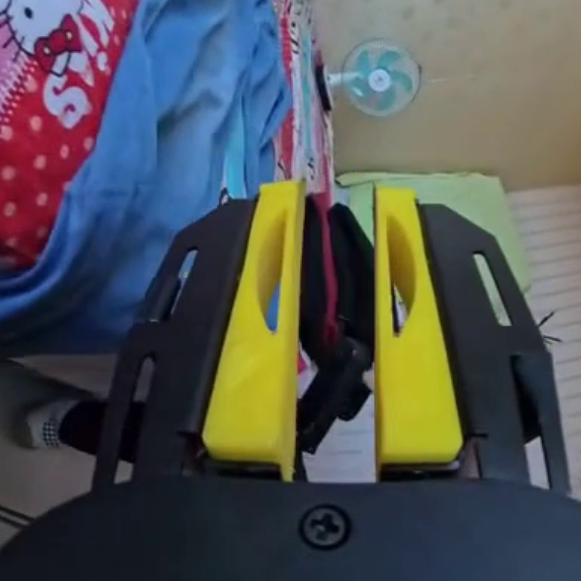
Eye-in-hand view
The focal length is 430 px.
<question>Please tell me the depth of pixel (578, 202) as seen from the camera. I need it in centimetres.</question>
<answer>about 274.7 centimetres</answer>
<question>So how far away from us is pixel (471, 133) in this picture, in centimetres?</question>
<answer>about 232.4 centimetres</answer>
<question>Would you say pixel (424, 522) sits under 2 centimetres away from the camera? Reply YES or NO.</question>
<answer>NO</answer>
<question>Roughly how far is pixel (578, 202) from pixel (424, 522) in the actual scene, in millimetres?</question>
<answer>about 3519 millimetres</answer>
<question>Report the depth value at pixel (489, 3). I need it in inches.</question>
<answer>about 60.3 inches</answer>
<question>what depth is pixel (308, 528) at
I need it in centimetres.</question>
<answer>about 5.6 centimetres</answer>
